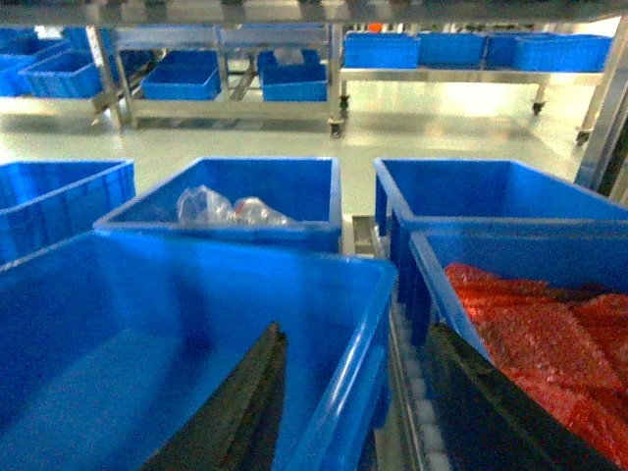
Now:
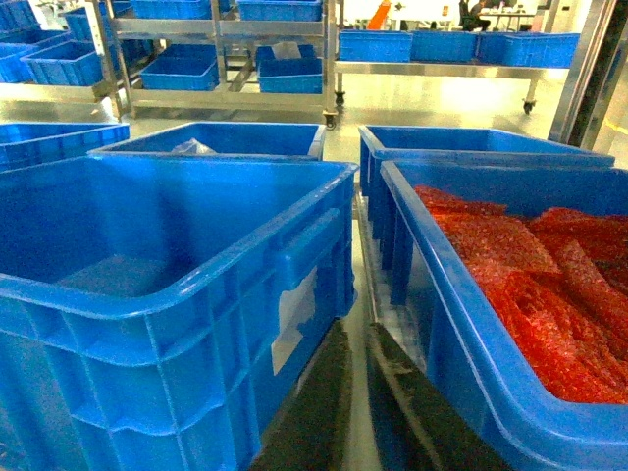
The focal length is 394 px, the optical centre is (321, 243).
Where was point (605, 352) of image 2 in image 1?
out of view
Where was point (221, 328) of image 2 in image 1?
out of view
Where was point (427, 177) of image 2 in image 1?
[459, 249]
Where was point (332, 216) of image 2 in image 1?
[378, 362]
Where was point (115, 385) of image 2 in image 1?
out of view
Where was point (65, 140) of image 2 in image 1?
[68, 193]
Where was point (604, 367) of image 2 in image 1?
out of view
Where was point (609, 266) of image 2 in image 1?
out of view
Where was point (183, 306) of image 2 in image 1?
out of view
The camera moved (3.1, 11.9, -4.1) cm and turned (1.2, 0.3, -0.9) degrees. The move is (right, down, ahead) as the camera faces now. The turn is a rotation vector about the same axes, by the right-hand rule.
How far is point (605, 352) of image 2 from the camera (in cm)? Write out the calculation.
Same point in image 1: out of view, so can't triangulate
Depth ≈ 31.9 cm
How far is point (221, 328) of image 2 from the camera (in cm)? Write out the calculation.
Same point in image 1: out of view, so can't triangulate
Depth ≈ 21.2 cm
